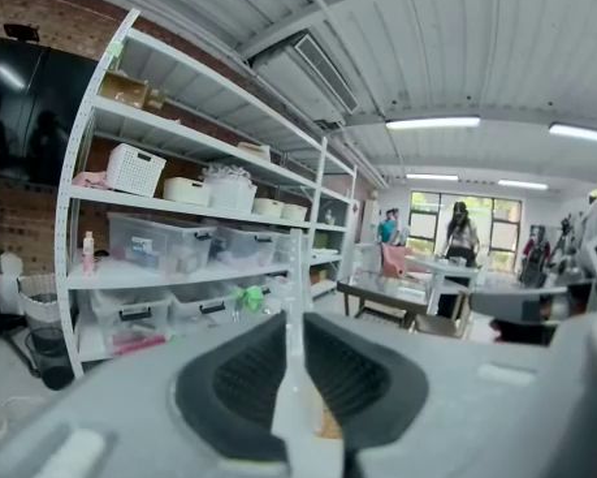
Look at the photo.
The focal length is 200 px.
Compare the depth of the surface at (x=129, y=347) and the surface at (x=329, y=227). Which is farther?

the surface at (x=329, y=227)

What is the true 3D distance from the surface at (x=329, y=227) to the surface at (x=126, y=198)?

2.079 m

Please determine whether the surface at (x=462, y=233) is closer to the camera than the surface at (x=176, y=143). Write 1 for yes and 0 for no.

0

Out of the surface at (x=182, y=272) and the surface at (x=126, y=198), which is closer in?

the surface at (x=126, y=198)

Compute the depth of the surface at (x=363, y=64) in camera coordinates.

1.662 m

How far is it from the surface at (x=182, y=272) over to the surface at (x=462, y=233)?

2.938 m

